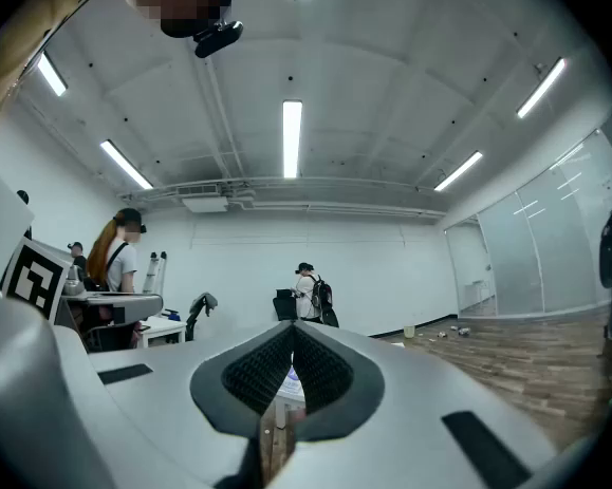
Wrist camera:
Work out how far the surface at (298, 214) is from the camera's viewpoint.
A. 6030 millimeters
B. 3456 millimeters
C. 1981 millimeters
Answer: B
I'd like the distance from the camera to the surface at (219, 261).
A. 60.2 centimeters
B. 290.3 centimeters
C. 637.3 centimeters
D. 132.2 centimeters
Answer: B
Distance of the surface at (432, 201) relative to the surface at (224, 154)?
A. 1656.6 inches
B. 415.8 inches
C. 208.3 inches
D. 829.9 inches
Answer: C
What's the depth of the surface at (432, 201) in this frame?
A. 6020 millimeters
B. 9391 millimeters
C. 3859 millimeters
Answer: C
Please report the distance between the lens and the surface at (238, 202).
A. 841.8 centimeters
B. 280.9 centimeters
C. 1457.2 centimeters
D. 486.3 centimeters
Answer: B
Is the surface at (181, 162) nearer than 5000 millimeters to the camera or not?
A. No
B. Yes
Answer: B
